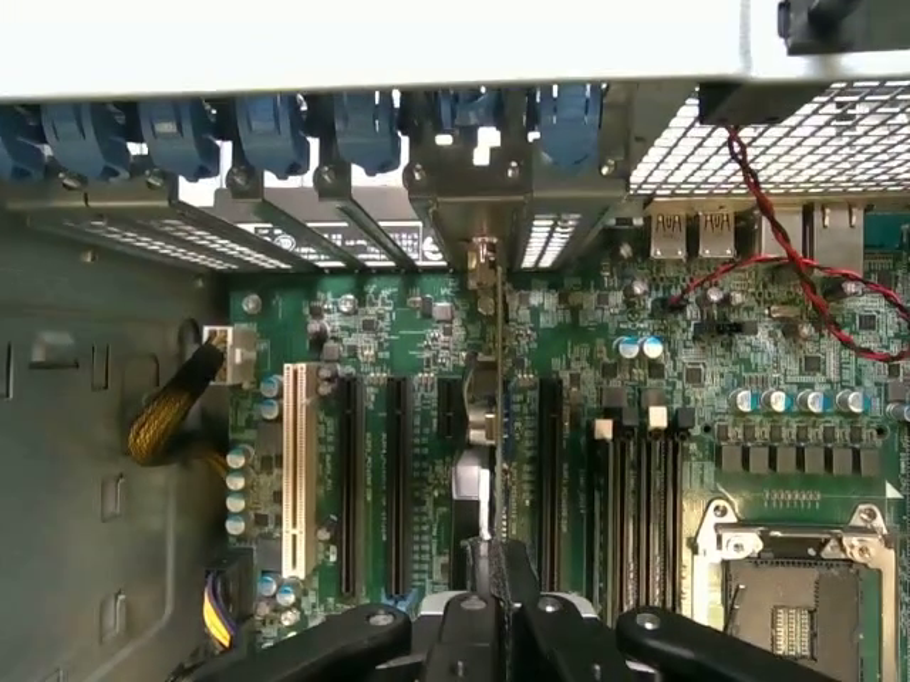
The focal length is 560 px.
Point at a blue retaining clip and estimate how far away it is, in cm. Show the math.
Position in the image: (370, 135)
Opposite edges: (335, 135), (396, 130)
Span in the image = sqrt((396 - 335)^2 + (135 - 130)^2) = 61 px
Real span ≈ 1.2 cm
Depth = focal length * real span / span in the image = 560 * 1.2 / 61 = 11.0 cm
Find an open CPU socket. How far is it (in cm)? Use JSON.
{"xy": [791, 583], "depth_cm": 21.8}
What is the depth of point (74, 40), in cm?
8.5
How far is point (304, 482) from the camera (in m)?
0.225
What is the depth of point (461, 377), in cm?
23.2
